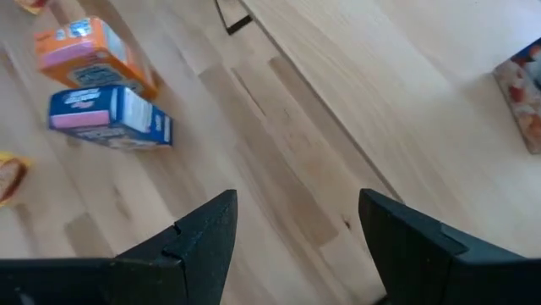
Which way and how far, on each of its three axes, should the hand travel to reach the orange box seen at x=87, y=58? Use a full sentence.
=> The move that takes the tool tip to the orange box seen at x=87, y=58, in its own frame, is 21 cm left, 5 cm up and 20 cm forward.
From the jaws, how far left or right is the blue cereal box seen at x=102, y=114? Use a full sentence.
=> Seen from the wrist camera, the blue cereal box seen at x=102, y=114 is offset from the fingertips by 17 cm left.
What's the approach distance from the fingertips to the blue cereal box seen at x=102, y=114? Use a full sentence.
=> The gripper's remaining advance to be level with the blue cereal box seen at x=102, y=114 is 15 cm.
